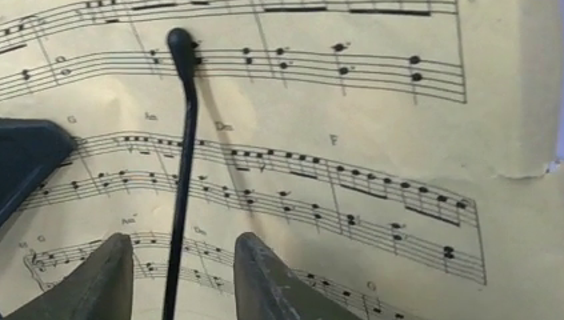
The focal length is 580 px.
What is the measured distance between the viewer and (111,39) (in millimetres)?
148

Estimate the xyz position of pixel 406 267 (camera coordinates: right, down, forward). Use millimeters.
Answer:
(27, 24, 137)

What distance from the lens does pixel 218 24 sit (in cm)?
12.6

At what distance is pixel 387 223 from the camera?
0.436 ft

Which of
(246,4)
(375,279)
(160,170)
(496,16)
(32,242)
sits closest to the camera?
(496,16)

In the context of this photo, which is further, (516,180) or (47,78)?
(47,78)

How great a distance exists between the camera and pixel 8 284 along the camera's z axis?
0.209 metres

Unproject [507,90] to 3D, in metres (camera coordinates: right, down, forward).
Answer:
(0.036, -0.011, 0.101)

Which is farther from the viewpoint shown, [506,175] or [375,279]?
[375,279]

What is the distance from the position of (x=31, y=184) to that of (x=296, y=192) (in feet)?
0.293

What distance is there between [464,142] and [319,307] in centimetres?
4.2

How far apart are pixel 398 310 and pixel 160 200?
77 millimetres

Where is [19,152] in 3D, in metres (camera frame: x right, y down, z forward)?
(-0.083, -0.002, 0.171)

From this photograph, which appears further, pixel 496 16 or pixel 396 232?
pixel 396 232

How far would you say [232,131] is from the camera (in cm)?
14.5

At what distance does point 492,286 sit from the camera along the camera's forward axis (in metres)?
0.127

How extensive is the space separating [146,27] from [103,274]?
66mm

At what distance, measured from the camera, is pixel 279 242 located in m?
0.159

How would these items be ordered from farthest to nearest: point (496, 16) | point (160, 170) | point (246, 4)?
point (160, 170)
point (246, 4)
point (496, 16)

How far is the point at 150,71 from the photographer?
148 mm

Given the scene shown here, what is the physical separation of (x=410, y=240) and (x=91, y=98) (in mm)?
95

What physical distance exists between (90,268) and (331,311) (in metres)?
0.047

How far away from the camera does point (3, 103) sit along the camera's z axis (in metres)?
0.166
